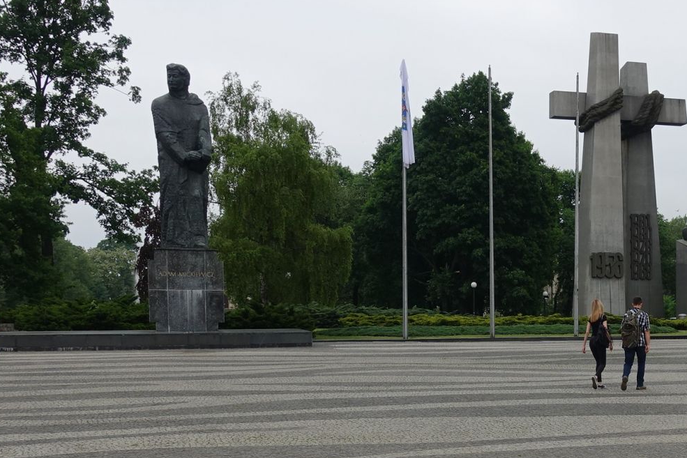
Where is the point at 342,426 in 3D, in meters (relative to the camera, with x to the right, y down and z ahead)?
(-0.02, 2.26, 10.18)

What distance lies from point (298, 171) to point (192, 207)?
15.8 m

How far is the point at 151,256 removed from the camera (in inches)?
2305

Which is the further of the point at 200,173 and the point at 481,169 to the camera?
the point at 481,169

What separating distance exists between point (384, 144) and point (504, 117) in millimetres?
13436

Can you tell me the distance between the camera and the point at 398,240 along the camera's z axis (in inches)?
2188

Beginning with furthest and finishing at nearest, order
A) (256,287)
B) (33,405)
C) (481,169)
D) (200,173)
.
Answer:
(481,169) → (256,287) → (200,173) → (33,405)

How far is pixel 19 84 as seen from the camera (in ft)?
138

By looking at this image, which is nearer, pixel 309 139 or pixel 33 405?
pixel 33 405

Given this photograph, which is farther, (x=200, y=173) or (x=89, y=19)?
(x=89, y=19)

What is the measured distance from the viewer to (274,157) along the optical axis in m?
40.3

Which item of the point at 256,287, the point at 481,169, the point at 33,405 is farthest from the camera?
the point at 481,169

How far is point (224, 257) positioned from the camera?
128ft

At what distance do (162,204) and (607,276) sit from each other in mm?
23315

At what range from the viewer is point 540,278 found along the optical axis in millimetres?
53751

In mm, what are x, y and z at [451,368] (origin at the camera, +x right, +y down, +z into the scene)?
(2258, 2913, 18628)

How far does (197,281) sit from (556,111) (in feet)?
72.5

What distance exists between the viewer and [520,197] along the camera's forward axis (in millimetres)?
52563

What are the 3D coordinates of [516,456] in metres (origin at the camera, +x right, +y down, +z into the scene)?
(1.61, 2.12, 8.32)

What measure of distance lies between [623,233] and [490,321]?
39.6 ft

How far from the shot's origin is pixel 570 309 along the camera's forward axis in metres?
67.2

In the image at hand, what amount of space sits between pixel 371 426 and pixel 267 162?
3068 centimetres

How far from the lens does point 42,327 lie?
94.8 feet
